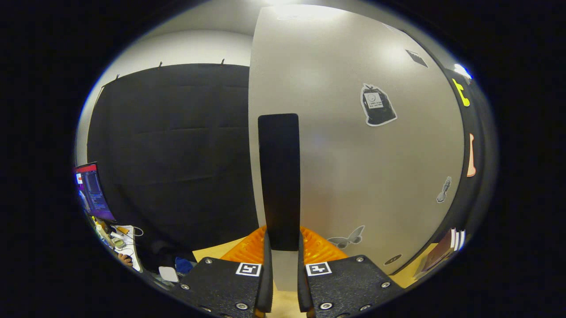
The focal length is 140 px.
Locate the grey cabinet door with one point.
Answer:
(353, 145)

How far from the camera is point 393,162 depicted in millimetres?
137
